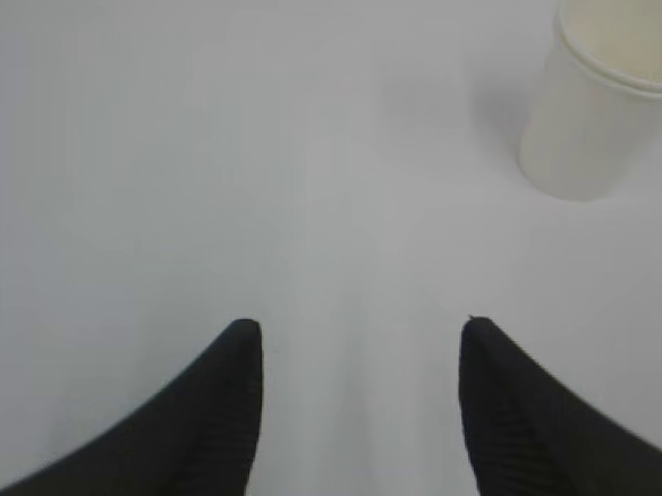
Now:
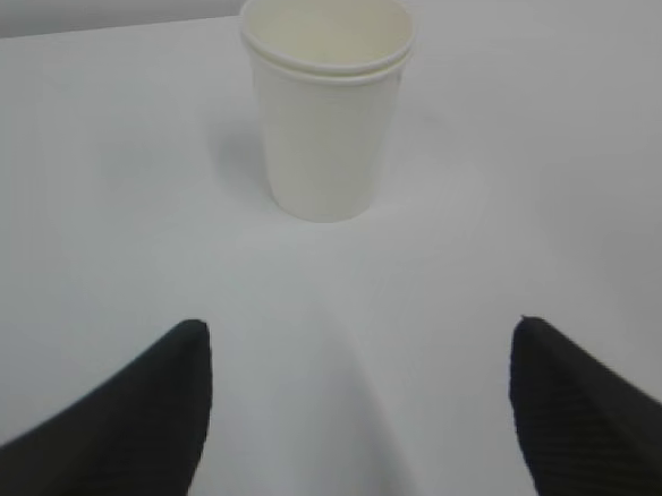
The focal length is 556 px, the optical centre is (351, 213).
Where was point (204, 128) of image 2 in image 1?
[466, 79]
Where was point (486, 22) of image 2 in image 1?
out of view
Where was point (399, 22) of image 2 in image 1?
out of view
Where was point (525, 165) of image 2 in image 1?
out of view
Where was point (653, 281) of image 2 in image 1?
out of view
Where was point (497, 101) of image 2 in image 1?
out of view
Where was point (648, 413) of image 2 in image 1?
on the gripper
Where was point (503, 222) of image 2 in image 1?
out of view
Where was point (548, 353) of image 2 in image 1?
on the gripper
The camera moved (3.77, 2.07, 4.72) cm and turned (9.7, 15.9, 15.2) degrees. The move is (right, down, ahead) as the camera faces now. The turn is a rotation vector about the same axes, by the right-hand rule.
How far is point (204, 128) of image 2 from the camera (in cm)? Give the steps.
In image 1: (466, 79)
Lens distortion: small
With the camera's turn undone = (466, 79) rotated by (-9.7, -15.9, -15.2) degrees = (285, 172)
Disparity in x = 285 − 204 = 81 px
Pixels from centre = 285 − 351 = -66 px
Depth = (focal length × move right − pixels from centre × move ahead) / disparity = (556 × 3.77 − (-66) × 4.72) / 81 = (2096.12 − (-311.52)) / 81 = 2407.64 / 81 = 29.7 cm
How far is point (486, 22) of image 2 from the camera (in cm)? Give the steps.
In image 1: out of view, so can't triangulate
Estimated depth ≈ 42.6 cm
